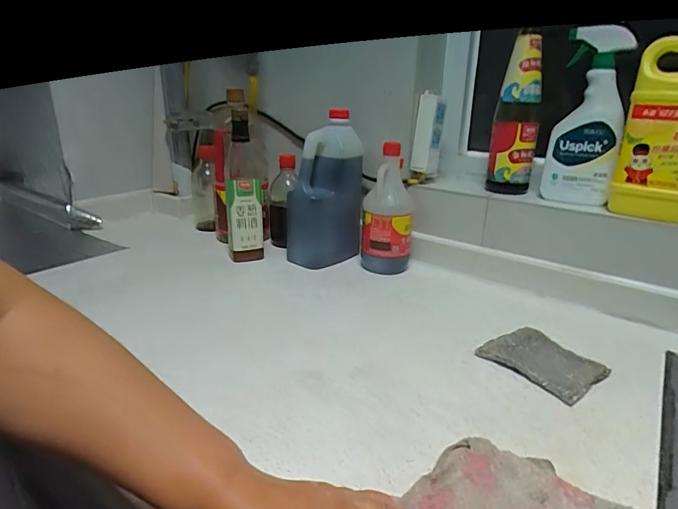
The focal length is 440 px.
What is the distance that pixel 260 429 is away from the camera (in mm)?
386

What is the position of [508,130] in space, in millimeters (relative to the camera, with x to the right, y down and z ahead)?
(264, -193, 679)

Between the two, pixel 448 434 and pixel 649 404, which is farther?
pixel 649 404

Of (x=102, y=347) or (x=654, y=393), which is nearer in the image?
(x=102, y=347)

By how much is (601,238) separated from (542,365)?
0.966 feet

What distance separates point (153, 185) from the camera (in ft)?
3.896

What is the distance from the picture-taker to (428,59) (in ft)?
2.438

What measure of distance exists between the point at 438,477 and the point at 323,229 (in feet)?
1.678

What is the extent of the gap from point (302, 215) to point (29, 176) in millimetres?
866

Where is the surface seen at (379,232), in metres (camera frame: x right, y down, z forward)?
(0.065, -0.035, 0.698)

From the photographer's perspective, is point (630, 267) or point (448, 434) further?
point (630, 267)

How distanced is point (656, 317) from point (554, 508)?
412 millimetres

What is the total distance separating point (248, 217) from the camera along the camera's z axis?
76.9 cm

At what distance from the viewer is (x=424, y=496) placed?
0.310m

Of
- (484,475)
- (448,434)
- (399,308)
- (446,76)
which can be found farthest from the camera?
(446,76)

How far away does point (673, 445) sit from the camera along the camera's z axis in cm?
39.0

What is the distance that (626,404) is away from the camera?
0.442 meters

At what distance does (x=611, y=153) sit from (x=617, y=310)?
23.0 cm

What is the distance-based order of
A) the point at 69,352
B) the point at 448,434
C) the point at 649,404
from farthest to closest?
the point at 649,404
the point at 448,434
the point at 69,352

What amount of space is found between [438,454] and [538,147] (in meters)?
0.521

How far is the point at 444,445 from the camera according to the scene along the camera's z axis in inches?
14.63

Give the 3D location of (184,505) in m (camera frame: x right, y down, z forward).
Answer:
(-0.092, 0.150, 0.261)

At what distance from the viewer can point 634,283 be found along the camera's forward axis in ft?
2.052
